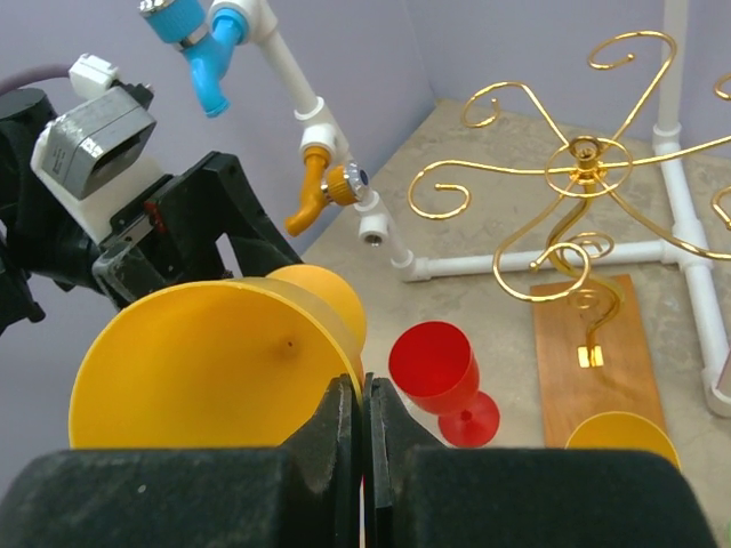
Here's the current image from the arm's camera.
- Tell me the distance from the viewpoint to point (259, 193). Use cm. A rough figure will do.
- 80 cm
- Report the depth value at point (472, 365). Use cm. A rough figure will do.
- 46 cm
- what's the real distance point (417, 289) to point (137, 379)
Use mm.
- 603 mm
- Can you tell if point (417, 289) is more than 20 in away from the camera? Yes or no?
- Yes
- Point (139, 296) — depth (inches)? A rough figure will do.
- 10 in
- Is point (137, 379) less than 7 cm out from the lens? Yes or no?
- No
